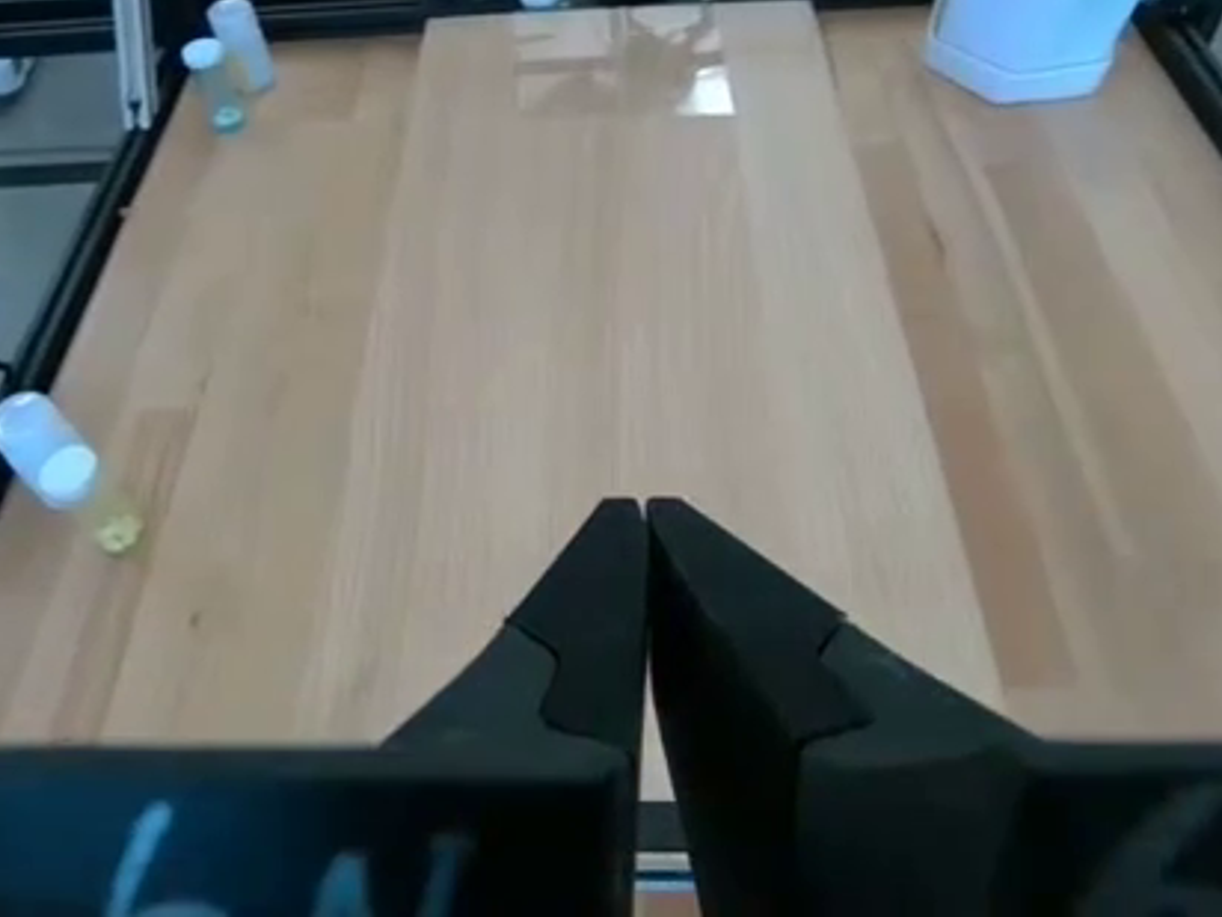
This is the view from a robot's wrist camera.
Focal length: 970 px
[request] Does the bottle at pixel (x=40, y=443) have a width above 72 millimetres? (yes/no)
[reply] No
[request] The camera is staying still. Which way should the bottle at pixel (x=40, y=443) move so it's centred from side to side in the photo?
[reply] Right
